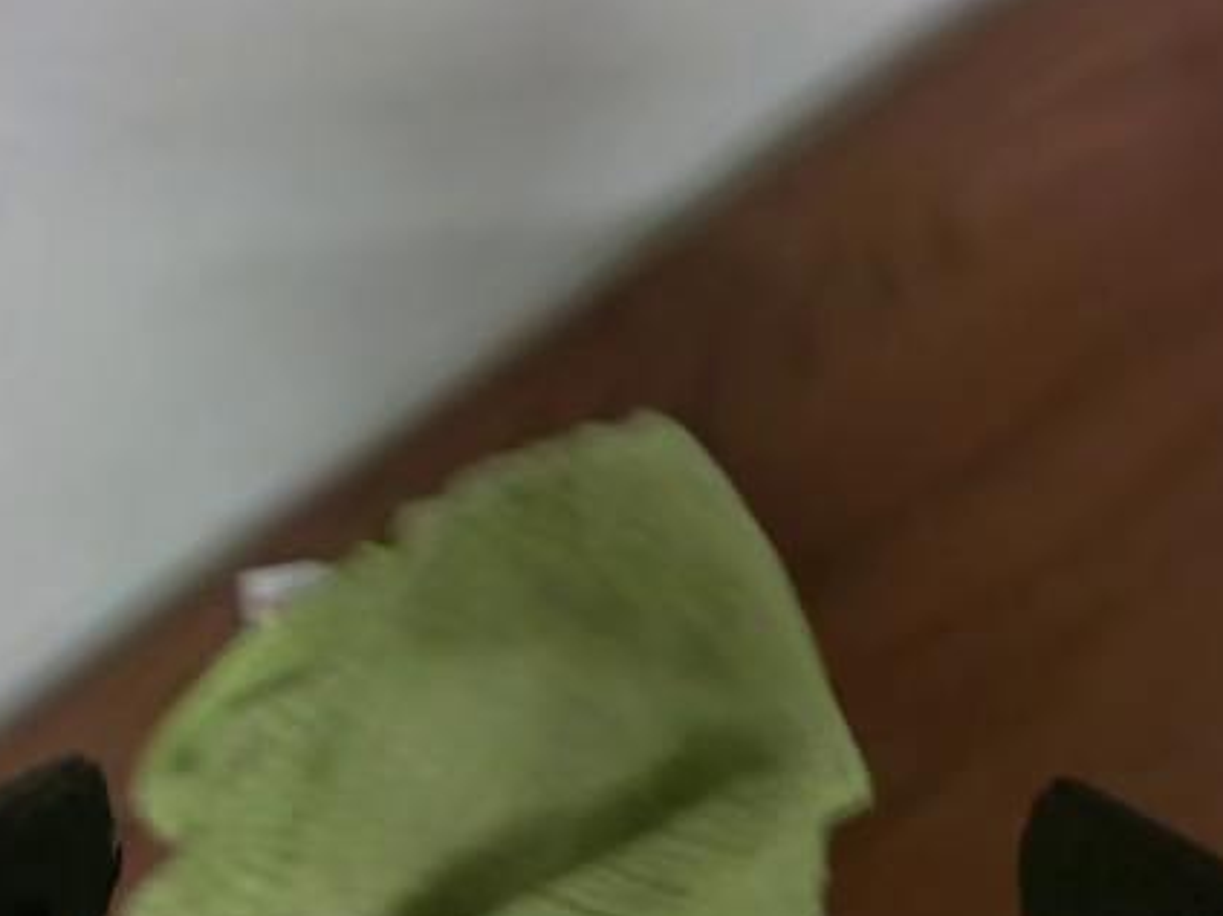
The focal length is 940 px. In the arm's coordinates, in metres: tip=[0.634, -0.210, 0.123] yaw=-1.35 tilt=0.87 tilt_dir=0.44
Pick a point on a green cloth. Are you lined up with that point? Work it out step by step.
Green cloth: pixel (501, 781)
Going straight down, the gripper lands at: (670, 875)
Offset right in the image ≈ -0.038 m
Offset up in the image ≈ 0.019 m
Image right, in the arm's axes = (cos(yaw), sin(yaw)) = (cos(-1.35), sin(-1.35)) = (0.219, -0.976)
Image up, in the arm's axes = (-sin(yaw), cos(yaw)) = (0.976, 0.219)
Move = offset right · image right + offset up · image up = -0.038 · (0.219, -0.976) + 0.019 · (0.976, 0.219) = (0.010, 0.041) m
Goal = tip + move = (0.634, -0.210) + (0.010, 0.041) = (0.644, -0.169) m
Length of the move = √(0.010² + 0.041²) = 0.042 m
Lined up (within 0.02 m)? 0.042 ≥ 0.02, so no
